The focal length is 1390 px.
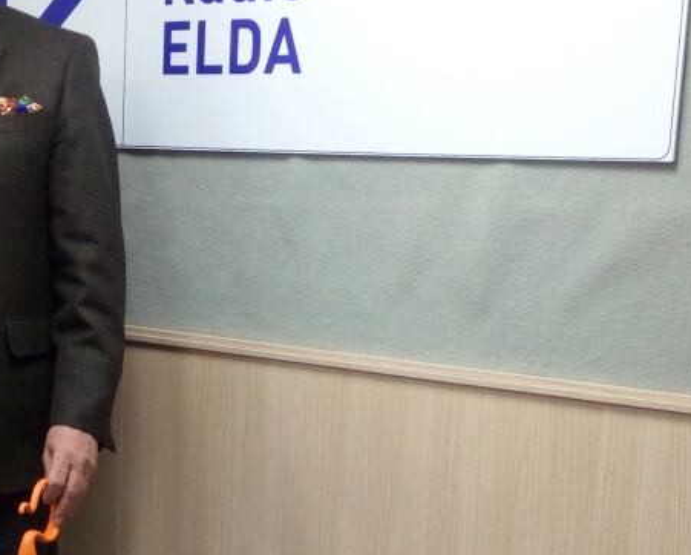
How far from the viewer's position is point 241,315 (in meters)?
2.19

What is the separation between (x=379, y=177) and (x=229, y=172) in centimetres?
27

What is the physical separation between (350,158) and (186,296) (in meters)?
0.38

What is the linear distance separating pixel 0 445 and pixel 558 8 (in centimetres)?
98

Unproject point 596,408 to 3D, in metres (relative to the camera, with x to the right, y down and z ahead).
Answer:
(0.33, 0.18, 1.86)

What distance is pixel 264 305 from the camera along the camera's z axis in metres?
2.17

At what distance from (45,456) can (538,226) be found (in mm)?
770

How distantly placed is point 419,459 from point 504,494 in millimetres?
143

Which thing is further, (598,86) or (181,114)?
(181,114)

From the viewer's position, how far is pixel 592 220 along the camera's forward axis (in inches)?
73.6

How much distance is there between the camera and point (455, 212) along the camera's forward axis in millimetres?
1971

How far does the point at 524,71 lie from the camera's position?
1913mm

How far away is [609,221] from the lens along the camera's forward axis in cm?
185

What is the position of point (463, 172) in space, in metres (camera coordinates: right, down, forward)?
(0.16, -0.14, 1.97)

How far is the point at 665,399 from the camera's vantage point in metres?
1.80

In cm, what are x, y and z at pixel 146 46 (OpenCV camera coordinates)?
(-32, -36, 226)

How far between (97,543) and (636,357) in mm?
1007

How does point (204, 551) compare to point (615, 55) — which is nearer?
point (615, 55)

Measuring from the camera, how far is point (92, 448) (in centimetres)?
199

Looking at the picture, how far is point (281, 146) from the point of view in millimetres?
2118
